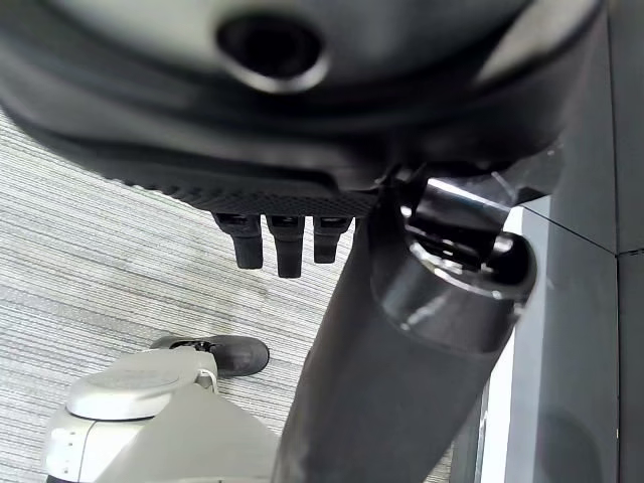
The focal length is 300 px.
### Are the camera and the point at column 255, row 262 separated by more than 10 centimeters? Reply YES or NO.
YES

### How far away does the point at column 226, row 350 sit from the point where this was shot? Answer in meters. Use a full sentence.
The estimated depth of the point at column 226, row 350 from the camera is 0.552 meters.

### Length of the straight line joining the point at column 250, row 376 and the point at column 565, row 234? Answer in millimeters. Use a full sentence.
The vector from the point at column 250, row 376 to the point at column 565, row 234 has a length of 699 millimeters.

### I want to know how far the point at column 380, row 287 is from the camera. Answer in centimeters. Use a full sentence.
The point at column 380, row 287 lies at roughly 7.0 centimeters from the camera.

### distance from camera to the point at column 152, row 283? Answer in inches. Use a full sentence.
The camera sees the point at column 152, row 283 at a depth of 21.5 inches.

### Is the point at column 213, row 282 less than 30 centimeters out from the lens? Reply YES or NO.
NO

